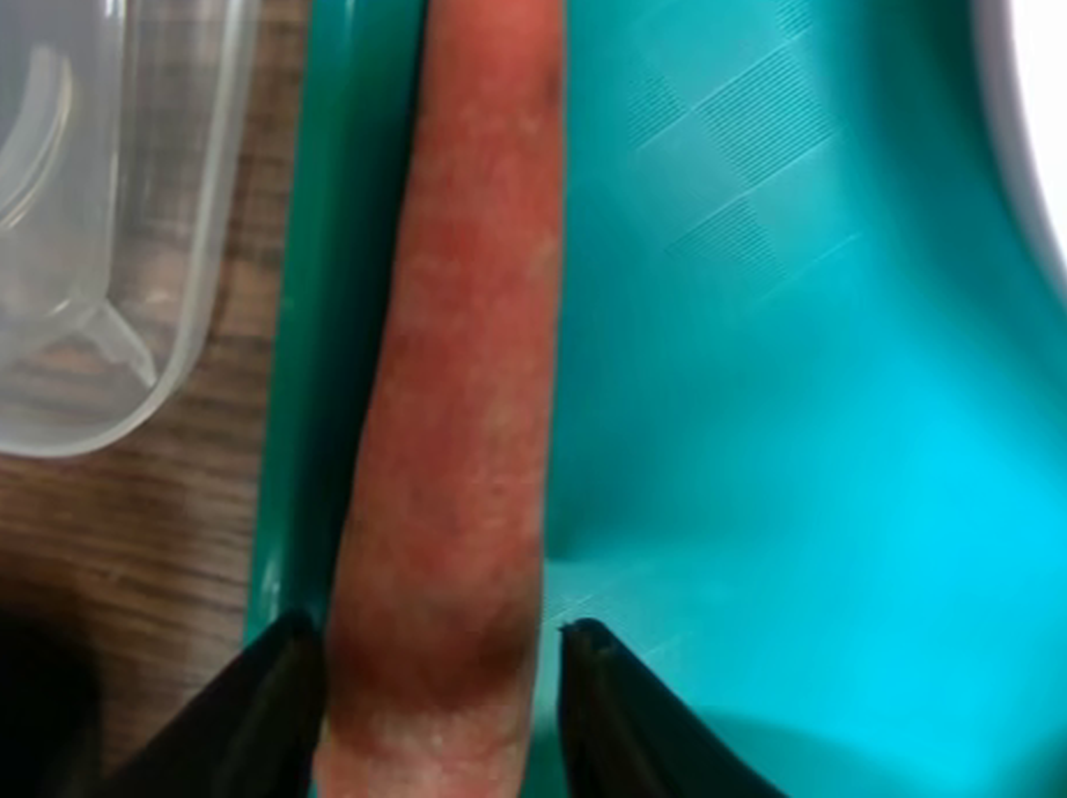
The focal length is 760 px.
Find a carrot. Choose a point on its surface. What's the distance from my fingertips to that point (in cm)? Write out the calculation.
Where the fingertips would meet: at (436, 649), depth ≈ 9.5 cm
Carrot: at (433, 616), depth ≈ 8.6 cm
Ahead = object depth − fingertip depth = 8.6 − 9.5 = -0.9 cm
Right of the fingertips ≈ 0.0 cm
Down from the fingertips ≈ -0.7 cm
Distance = √(ahead² + right² + down²) = √((-0.9)² + 0.0² + (-0.7)²) = 1.1 cm
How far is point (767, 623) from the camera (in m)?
0.110
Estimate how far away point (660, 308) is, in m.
0.100
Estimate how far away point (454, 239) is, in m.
0.081
